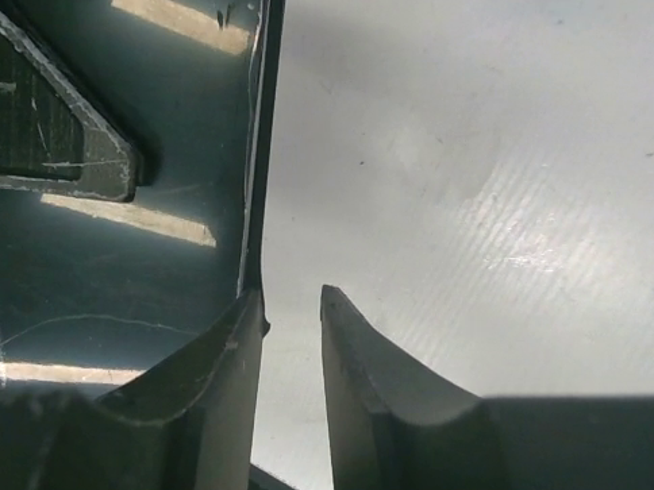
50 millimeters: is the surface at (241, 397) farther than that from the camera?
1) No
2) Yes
2) Yes
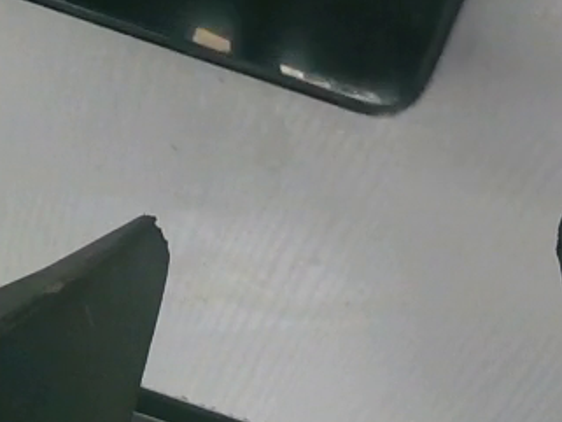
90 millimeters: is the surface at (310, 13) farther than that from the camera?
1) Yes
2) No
1) Yes
